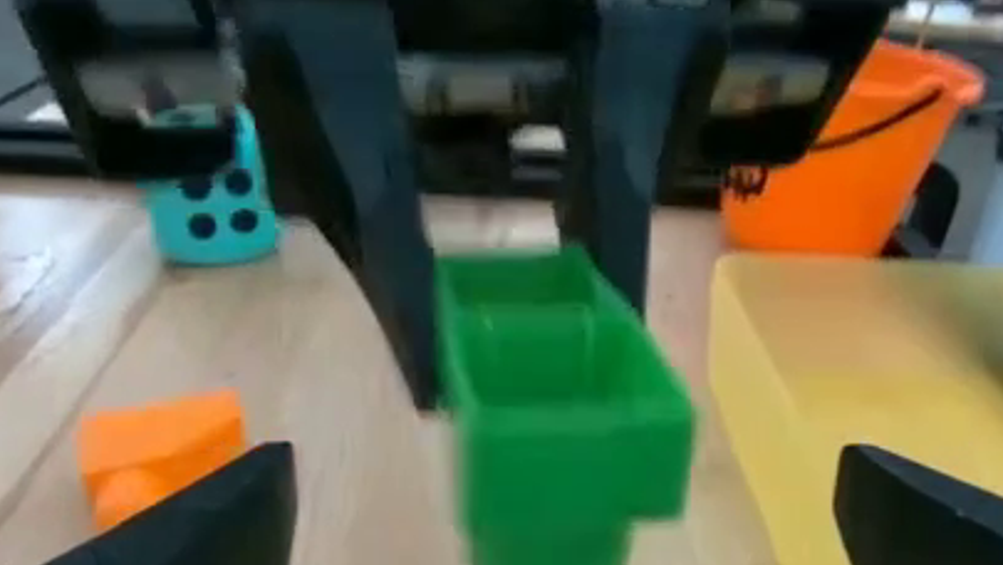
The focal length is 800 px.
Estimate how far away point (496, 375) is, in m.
0.138
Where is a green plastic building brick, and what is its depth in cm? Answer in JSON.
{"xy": [546, 494], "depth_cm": 11.0}
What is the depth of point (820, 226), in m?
0.528
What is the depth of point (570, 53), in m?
0.187
